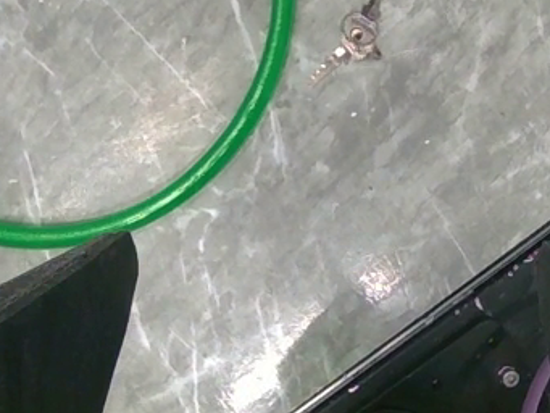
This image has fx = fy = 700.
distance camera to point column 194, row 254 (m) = 0.392
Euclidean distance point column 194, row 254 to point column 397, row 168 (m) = 0.122
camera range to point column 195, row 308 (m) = 0.396
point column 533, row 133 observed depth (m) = 0.387
